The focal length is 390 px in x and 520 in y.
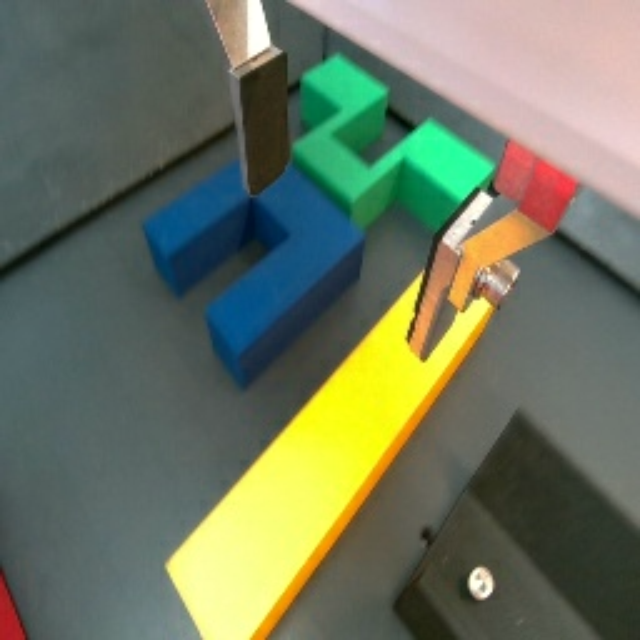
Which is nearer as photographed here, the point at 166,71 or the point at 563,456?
the point at 563,456

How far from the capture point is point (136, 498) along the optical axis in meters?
0.197

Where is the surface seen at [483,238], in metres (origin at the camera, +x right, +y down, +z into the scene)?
(0.044, -0.016, 0.101)

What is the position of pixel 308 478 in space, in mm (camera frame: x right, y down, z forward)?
(-2, 50, 167)

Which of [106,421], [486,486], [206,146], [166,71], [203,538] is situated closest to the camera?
[203,538]

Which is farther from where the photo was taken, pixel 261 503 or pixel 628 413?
pixel 628 413

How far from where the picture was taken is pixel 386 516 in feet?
0.647

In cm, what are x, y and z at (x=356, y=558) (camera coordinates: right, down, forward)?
(2.1, 8.5, 18.7)

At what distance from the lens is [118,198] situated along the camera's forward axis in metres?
0.297

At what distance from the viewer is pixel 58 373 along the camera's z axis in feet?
0.747

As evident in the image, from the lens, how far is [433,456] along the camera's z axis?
8.35 inches

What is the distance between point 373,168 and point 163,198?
15.9 cm

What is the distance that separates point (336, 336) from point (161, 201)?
6.24 inches

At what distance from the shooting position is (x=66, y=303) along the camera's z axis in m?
0.251

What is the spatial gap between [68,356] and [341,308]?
0.168 meters

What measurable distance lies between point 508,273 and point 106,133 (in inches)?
11.11

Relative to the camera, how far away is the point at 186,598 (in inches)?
5.70

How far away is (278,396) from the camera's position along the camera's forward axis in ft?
0.740

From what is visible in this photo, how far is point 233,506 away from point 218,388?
0.075m

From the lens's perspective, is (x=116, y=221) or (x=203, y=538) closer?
(x=203, y=538)

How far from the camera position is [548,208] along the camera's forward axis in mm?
88

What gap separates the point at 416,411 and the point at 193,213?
0.162 meters

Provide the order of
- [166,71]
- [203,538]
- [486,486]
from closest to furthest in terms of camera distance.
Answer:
[203,538] → [486,486] → [166,71]
